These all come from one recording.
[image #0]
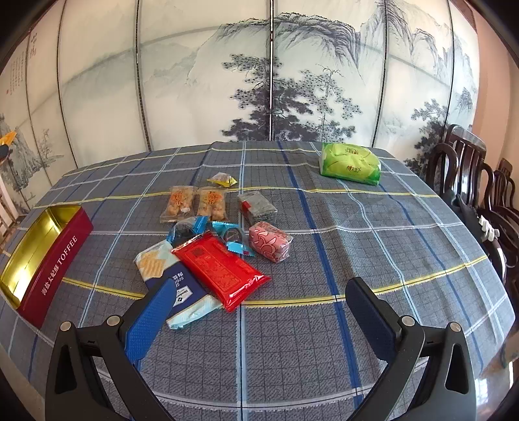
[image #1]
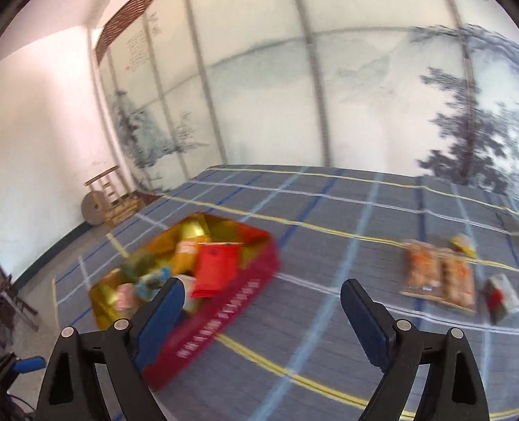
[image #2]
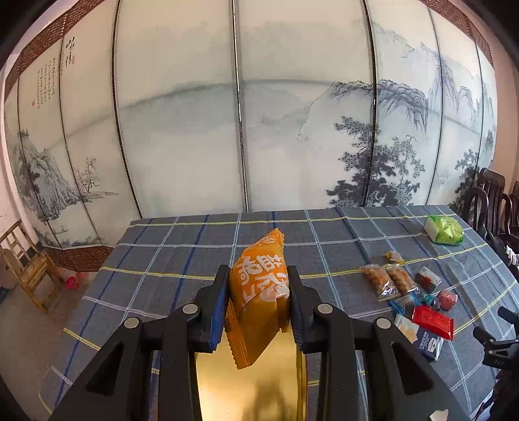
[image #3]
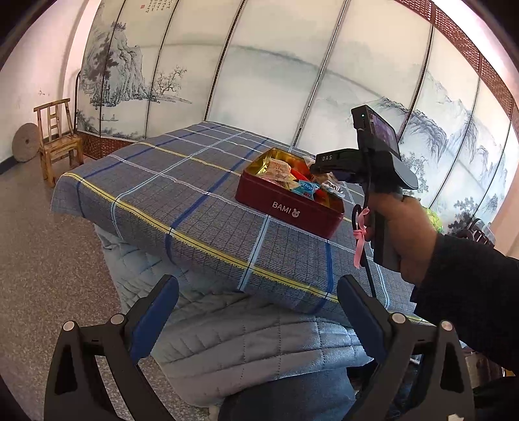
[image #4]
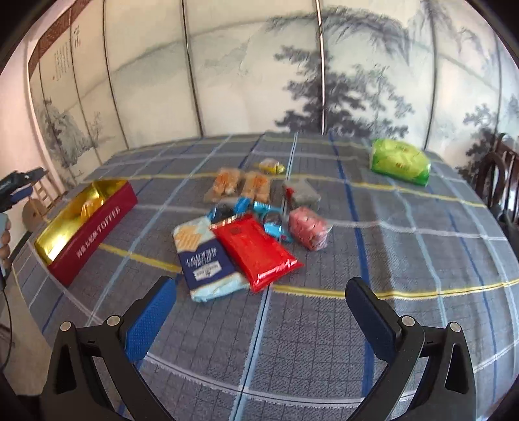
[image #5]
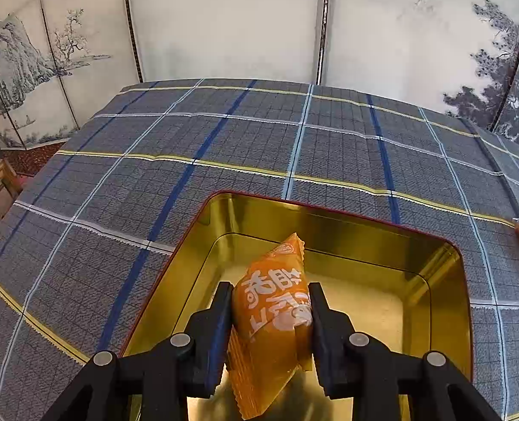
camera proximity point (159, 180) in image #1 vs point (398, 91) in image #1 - point (398, 91) in image #1
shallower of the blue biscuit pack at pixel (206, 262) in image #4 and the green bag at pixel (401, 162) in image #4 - the blue biscuit pack
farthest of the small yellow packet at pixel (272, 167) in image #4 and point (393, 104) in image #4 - point (393, 104) in image #4
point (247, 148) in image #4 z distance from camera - 491 millimetres
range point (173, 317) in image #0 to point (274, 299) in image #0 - 107 millimetres
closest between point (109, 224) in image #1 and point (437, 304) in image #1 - point (437, 304) in image #1
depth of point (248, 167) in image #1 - 692 millimetres
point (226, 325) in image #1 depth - 210 millimetres
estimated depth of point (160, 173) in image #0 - 431 millimetres
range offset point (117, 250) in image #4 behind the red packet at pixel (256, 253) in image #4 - 40 millimetres
